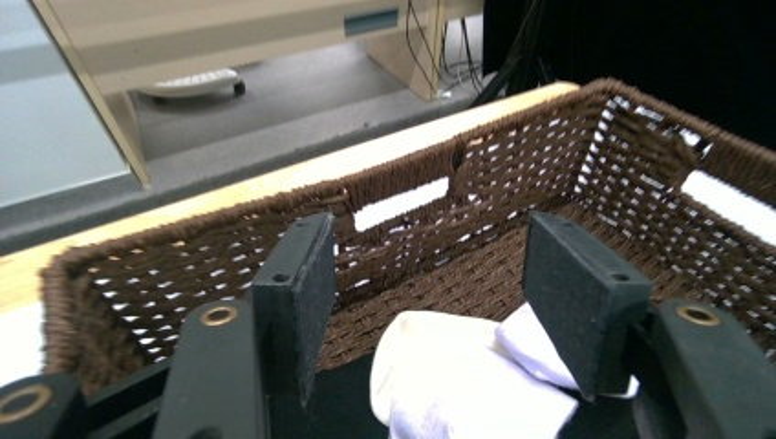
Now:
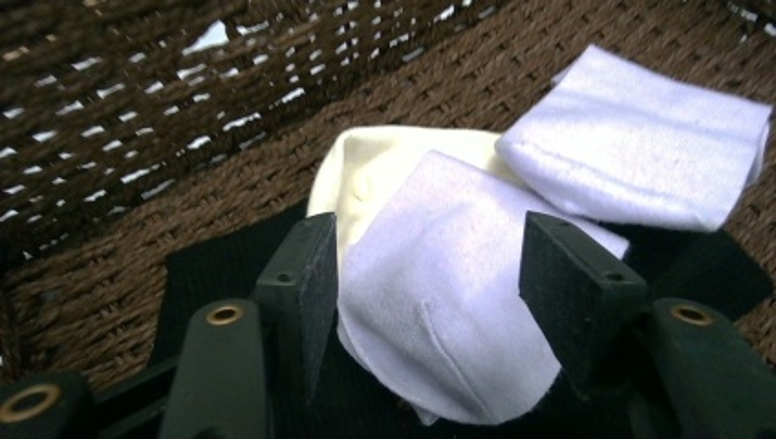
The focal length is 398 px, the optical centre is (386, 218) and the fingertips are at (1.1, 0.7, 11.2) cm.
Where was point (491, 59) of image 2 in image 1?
[494, 270]
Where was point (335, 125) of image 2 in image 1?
[389, 305]
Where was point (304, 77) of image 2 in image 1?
[372, 273]
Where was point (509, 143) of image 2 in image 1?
[503, 331]
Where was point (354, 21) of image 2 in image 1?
[409, 244]
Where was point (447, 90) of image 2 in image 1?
[464, 288]
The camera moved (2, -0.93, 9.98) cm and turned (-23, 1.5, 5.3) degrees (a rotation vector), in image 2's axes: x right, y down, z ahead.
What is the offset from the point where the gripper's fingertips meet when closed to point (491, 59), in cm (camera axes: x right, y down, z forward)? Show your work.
Same point in image 1: (494, 270)
Lens distortion: small
Corrected for the turn = (494, 270) rotated by (23, -1.5, -5.3) degrees = (483, 97)
Shift in y = 97 - 59 = 38 px
Pixels from centre = 97 - 218 = -121 px
Depth = (focal length * move down - pixels from centre * move ahead) / shift = (398 * (-0.93) - (-121) * 9.98) / 38 = (-370.14 - (-1207.58)) / 38 = 837.44 / 38 = 22.0 cm
Right of the camera = (x - centre x) * depth / focal length = (491 - 386) * 22.0 / 398 = 5.8 cm
Down from the camera = (y - centre y) * depth / focal length = (59 - 218) * 22.0 / 398 = -8.8 cm
From the fingertips = (right, down, depth) - fingertips = (5.8, -8.8, 22.0) - (1.1, 0.7, 11.2) = (4.7, -9.5, 10.8) cm
Between the fingers? no
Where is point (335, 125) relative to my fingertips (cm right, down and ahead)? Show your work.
Same point in image 1: (389, 305)
Lens distortion: small
Corrected for the turn = (389, 305) rotated by (23, -1.5, -5.3) degrees = (379, 143)
Shift in x = 379 - 335 = 44 px
Pixels from centre = 379 - 386 = -7 px
Depth = (focal length * move right - pixels from centre * move ahead) / shift = (398 * 2 - (-7) * 9.98) / 44 = (796 - (-69.86)) / 44 = 865.86 / 44 = 19.7 cm
Right of the camera = (x - centre x) * depth / focal length = (335 - 386) * 19.7 / 398 = -2.5 cm
Down from the camera = (y - centre y) * depth / focal length = (125 - 218) * 19.7 / 398 = -4.6 cm
From the fingertips = (right, down, depth) - fingertips = (-2.5, -4.6, 19.7) - (1.1, 0.7, 11.2) = (-3.6, -5.3, 8.5) cm
Between the fingers? no
